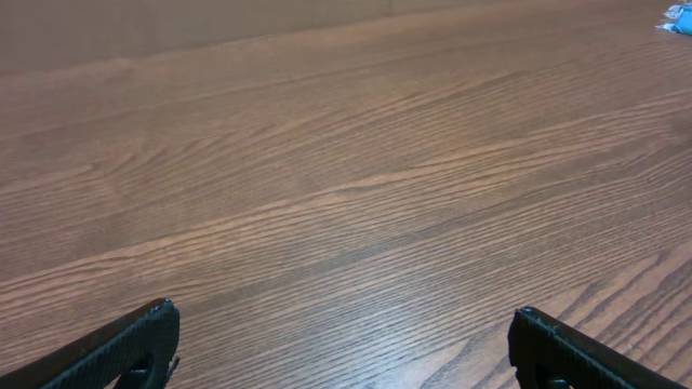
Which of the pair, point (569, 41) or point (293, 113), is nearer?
point (293, 113)

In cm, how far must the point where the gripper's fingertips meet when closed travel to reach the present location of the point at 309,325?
14.9

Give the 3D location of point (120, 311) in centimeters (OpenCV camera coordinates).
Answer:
(-15.6, 8.0, 23.9)

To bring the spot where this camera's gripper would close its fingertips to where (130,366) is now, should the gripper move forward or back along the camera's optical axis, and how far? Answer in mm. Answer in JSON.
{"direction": "back", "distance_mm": 19}

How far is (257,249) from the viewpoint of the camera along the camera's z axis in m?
0.276

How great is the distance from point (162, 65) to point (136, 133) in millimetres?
167

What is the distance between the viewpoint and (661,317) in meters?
0.237

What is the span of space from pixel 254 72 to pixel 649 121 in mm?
487

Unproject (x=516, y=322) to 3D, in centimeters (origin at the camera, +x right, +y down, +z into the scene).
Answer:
(4.6, 3.4, 9.4)

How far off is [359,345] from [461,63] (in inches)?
16.71

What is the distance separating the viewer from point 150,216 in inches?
11.76

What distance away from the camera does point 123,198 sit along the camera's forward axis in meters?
0.314

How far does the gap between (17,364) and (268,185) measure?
0.672 ft

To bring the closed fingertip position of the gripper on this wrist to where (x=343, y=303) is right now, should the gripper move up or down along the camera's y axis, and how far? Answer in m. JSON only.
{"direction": "down", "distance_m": 0.041}

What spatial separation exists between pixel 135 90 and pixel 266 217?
296 millimetres

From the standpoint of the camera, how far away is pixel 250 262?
0.267 m

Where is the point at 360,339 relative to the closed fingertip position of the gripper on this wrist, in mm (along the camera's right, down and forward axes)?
(10, 60, 131)

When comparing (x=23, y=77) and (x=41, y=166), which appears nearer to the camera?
(x=41, y=166)

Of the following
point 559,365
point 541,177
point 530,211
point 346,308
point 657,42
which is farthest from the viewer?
point 657,42

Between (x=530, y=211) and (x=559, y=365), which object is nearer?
(x=559, y=365)

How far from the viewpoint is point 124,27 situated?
1.618 ft

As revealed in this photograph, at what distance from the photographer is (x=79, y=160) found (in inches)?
13.84

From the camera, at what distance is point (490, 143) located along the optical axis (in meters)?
0.370

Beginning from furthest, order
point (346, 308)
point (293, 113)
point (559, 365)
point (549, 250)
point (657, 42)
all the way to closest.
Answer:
1. point (657, 42)
2. point (293, 113)
3. point (549, 250)
4. point (346, 308)
5. point (559, 365)

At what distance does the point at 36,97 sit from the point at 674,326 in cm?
67.4

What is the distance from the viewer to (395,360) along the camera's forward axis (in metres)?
0.217

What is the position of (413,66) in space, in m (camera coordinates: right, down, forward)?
(0.093, -0.181, 0.493)
